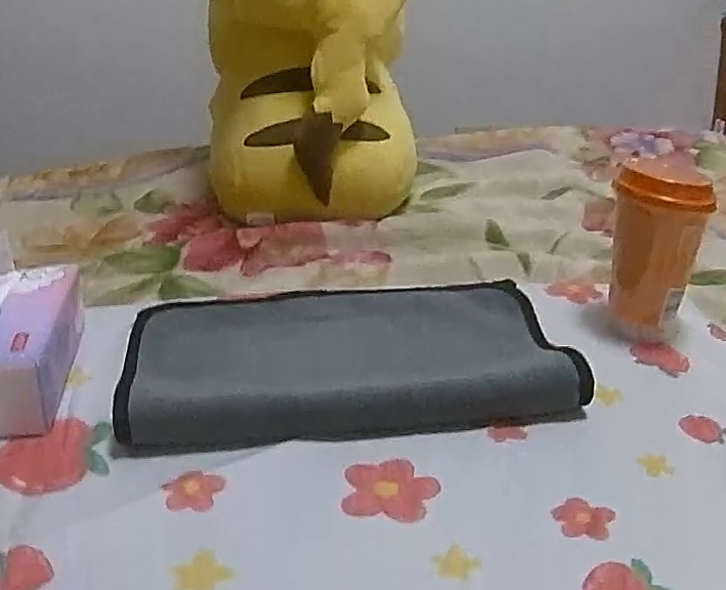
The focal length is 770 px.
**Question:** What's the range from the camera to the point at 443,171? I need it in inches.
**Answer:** 40.6 in

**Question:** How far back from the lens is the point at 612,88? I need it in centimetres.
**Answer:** 194.9 cm

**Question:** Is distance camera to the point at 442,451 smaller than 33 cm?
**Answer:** No

